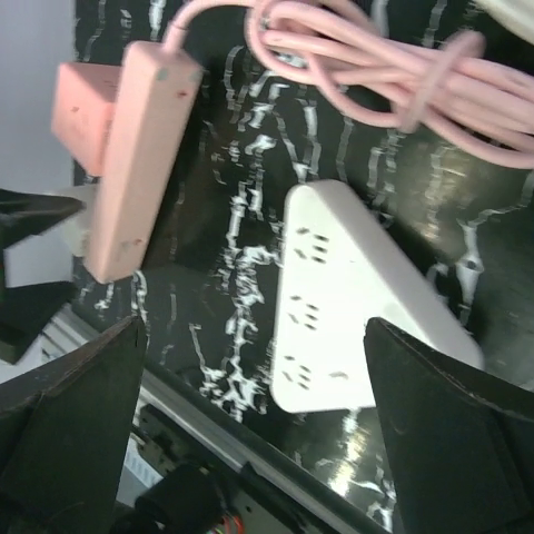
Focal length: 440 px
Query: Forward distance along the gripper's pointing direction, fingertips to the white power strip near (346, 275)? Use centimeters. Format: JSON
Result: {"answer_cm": 6.6}
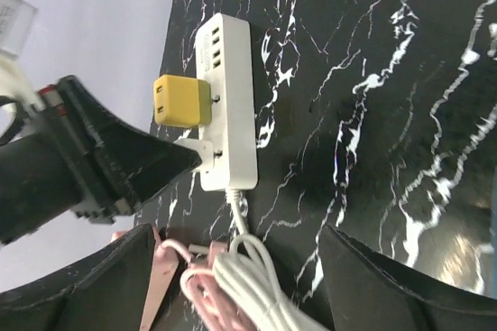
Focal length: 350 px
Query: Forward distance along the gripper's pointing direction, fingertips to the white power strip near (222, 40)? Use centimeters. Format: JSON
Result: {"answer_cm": 21.8}
